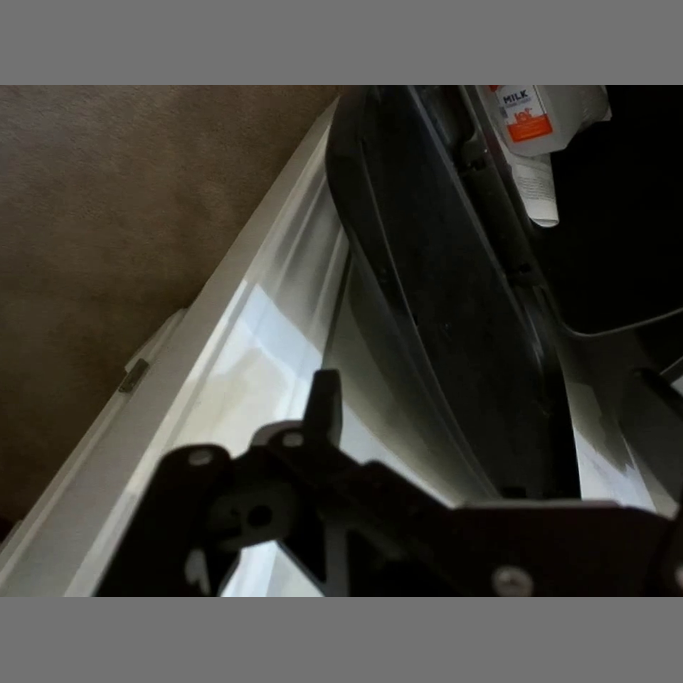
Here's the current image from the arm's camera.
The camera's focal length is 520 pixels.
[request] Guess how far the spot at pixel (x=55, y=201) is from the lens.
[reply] 119.4 centimeters.
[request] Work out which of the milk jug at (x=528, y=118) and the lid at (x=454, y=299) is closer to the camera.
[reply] The lid.
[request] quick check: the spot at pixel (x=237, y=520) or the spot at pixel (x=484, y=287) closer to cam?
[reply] The spot at pixel (x=237, y=520).
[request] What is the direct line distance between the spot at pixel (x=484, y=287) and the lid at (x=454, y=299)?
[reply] 7.6 centimeters.
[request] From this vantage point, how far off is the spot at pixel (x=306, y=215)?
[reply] 43.7 centimeters.
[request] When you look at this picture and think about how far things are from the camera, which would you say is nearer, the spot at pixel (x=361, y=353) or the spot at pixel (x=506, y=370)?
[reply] The spot at pixel (x=361, y=353).
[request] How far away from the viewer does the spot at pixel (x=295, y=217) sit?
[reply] 42.4 centimeters.
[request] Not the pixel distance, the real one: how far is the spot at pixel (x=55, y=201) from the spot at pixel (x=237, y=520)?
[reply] 127.9 centimeters.
